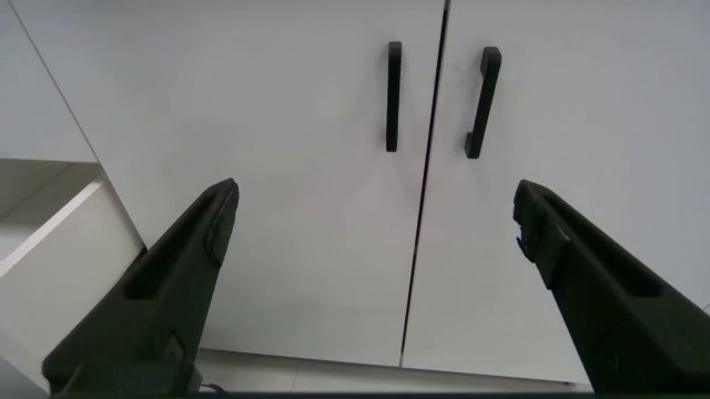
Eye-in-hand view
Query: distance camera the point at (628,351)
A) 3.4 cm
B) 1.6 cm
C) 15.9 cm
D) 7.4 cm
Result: D)
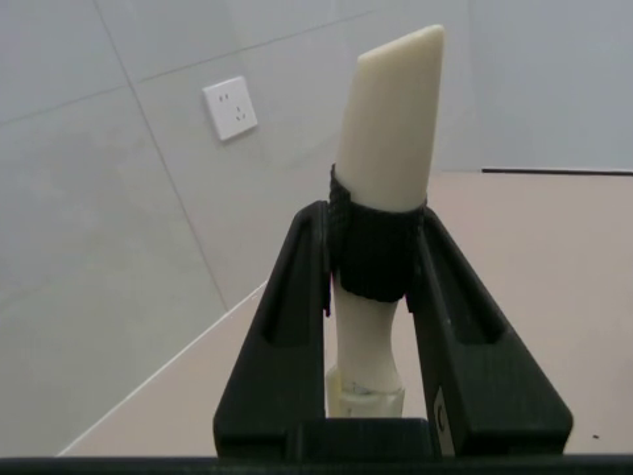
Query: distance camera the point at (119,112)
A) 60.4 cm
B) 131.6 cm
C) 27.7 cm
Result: A)
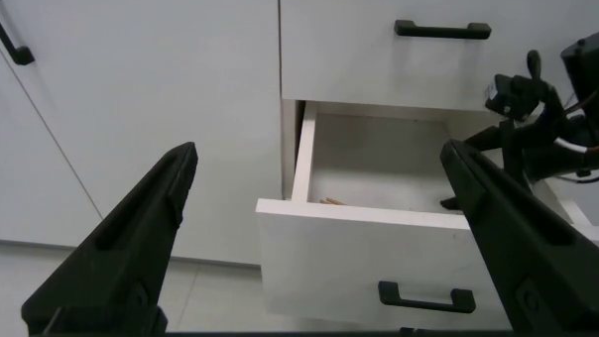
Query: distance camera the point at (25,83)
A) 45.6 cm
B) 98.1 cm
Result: A)
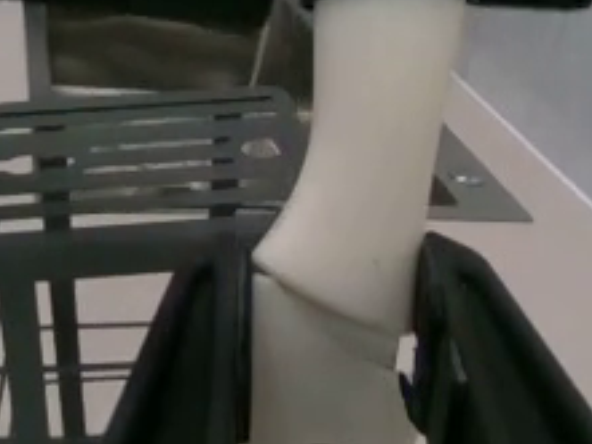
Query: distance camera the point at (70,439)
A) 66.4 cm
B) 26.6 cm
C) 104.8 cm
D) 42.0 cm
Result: D)
